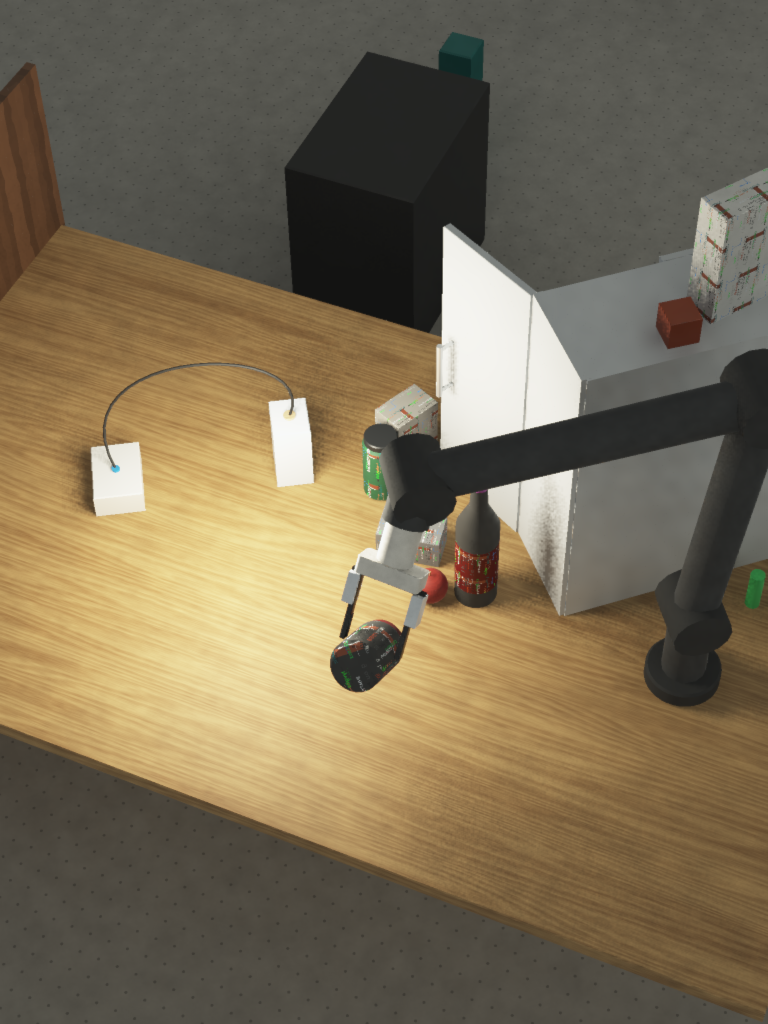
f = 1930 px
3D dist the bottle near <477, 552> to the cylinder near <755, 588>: 0.49 m
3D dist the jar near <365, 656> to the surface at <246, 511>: 0.65 m
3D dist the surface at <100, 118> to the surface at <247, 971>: 2.69 m
